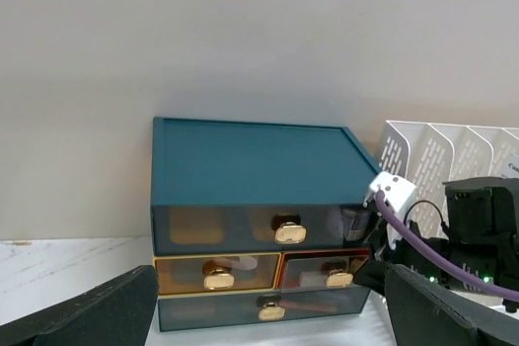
### how far do I still have to push forward to be even with the drawer at (208, 274)
(in cm) Tell me briefly.
19.0 cm or so.

### Sideways distance, fingertips to the drawer at (208, 274) (cm)? Tell me briefly.
My estimate is 9.0 cm to the left.

